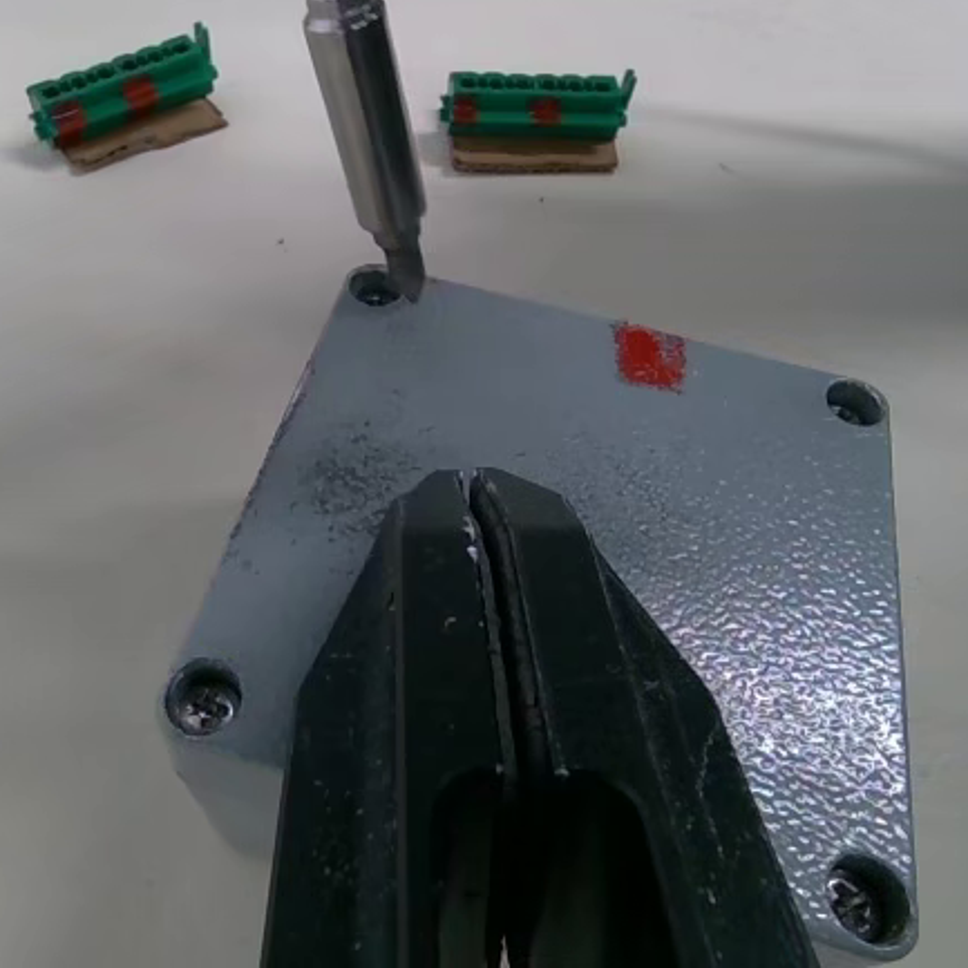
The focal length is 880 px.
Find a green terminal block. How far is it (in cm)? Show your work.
Position in the image: (81, 106)
Endpoints: (34, 122), (210, 56)
Size in the image = √((210 - 34)² + (122 - 56)²) = 188 px
Real size ≈ 4.6 cm
Distance = focal length · real size / size in the image = 880 · 4.6 / 188 = 21.5 cm
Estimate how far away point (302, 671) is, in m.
0.090
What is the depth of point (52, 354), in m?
0.175
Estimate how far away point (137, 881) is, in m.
0.118
